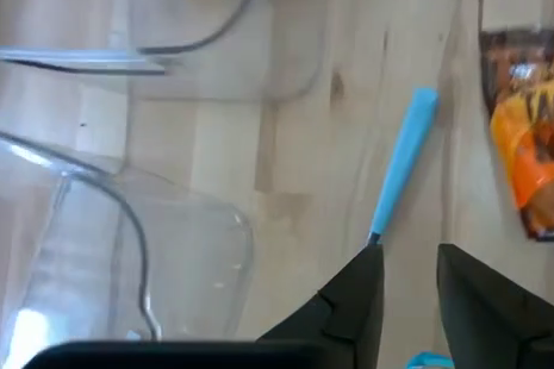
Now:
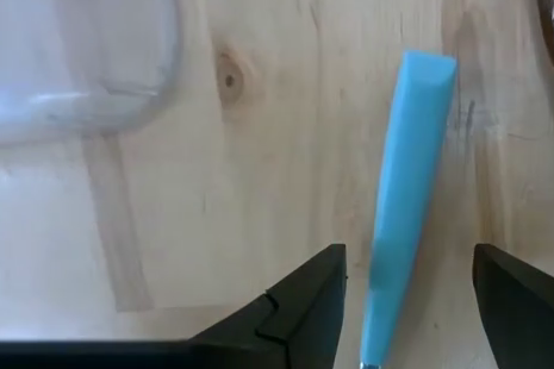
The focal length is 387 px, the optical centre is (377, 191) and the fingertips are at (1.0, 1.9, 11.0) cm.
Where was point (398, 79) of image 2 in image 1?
[411, 100]
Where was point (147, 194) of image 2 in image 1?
[285, 136]
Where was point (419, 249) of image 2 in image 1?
[409, 183]
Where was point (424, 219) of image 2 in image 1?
[413, 167]
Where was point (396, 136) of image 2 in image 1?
[405, 127]
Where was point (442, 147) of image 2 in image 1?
[428, 130]
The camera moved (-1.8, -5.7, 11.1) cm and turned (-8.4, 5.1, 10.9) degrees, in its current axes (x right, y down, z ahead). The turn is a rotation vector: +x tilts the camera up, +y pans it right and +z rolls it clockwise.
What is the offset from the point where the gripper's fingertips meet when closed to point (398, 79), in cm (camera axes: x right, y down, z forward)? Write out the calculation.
In image 1: (411, 100)
Lens distortion: small
With the camera's turn undone = (411, 100) rotated by (8.4, -5.1, -10.9) degrees = (353, 36)
Parallax in x = 353 - 398 = -45 px
Pixels from centre = 353 - 377 = -24 px
Depth = (focal length · move right - pixels from centre · move ahead) / parallax = (387 · (-1.8) - (-24) · 11.1) / (-45) = (-696.6 - (-266.4)) / (-45) = -430.2 / (-45) = 9.6 cm
Right of the camera = (x - centre x) · depth / focal length = (398 - 377) · 9.6 / 387 = 0.5 cm
Down from the camera = (y - centre y) · depth / focal length = (79 - 191) · 9.6 / 387 = -2.8 cm
From the fingertips = (right, down, depth) - fingertips = (0.5, -2.8, 9.6) - (1.0, 1.9, 11.0) = (-0.5, -4.7, -1.4) cm
Would the fingertips close on that exact spot? no
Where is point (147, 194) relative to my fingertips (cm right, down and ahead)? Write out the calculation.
In image 1: (285, 136)
Lens distortion: small
With the camera's turn undone = (285, 136) rotated by (8.4, -5.1, -10.9) degrees = (230, 98)
Parallax in y = 98 - 194 = -96 px
Pixels from centre = 98 - 191 = -93 px
Depth = (focal length · move down - pixels from centre · move ahead) / parallax = (387 · (-5.7) - (-93) · 11.1) / (-96) = (-2205.9 - (-1032.3)) / (-96) = -1173.6 / (-96) = 12.2 cm
Right of the camera = (x - centre x) · depth / focal length = (147 - 377) · 12.2 / 387 = -7.3 cm
Down from the camera = (y - centre y) · depth / focal length = (194 - 191) · 12.2 / 387 = 0.1 cm
From the fingertips = (right, down, depth) - fingertips = (-7.3, 0.1, 12.2) - (1.0, 1.9, 11.0) = (-8.3, -1.8, 1.2) cm
Would the fingertips close on that exact spot? no
